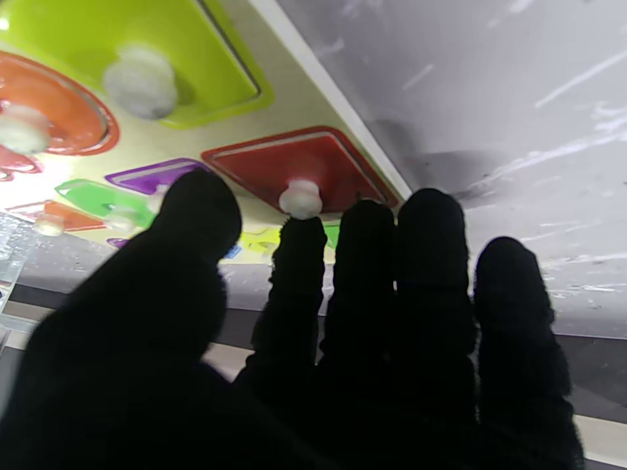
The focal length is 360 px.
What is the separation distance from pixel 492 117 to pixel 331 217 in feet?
0.22

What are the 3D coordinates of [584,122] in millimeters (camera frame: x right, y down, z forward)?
(63, -26, 81)

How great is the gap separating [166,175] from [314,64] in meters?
0.07

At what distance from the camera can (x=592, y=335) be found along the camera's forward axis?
1.212 feet

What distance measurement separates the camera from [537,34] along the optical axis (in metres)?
0.06

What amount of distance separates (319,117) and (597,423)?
0.45m

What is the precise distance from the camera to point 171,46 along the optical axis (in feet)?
0.23

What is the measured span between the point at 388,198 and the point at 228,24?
0.07 m

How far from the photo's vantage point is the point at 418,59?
0.233 ft

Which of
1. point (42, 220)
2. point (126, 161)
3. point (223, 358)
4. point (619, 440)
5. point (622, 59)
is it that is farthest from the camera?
point (223, 358)

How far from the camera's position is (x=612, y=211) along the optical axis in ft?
0.39

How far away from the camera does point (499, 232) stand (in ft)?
0.48

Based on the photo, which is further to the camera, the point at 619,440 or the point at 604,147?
the point at 619,440

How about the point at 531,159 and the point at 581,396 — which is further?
the point at 581,396

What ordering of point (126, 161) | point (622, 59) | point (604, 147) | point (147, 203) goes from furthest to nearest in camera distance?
point (147, 203), point (126, 161), point (604, 147), point (622, 59)

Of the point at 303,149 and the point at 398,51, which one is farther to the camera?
the point at 303,149

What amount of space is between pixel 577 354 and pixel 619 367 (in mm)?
36

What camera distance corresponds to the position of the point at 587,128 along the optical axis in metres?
0.08

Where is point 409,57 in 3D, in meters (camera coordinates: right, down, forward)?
(0.019, -0.036, 0.071)

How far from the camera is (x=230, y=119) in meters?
0.09

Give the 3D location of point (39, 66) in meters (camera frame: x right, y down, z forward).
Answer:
(-0.063, -0.039, 0.081)

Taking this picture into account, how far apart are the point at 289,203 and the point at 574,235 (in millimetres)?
114

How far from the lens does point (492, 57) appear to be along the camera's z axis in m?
0.07
